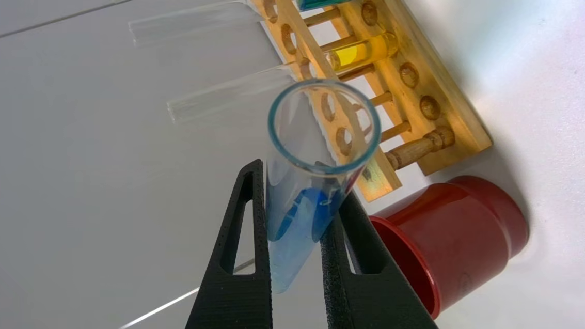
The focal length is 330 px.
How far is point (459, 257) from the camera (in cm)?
21.3
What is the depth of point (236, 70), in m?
0.462
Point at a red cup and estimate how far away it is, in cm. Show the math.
Location: (454, 230)
Edges: (427, 188), (487, 281)
Span in pixels = sqrt((487 - 427)**2 + (281 - 188)**2) = 111 px
Actual span ~ 7.4 cm
Depth = focal length * actual span / span in pixels = 330 * 7.4 / 111 = 22.0 cm
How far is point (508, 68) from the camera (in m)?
0.197
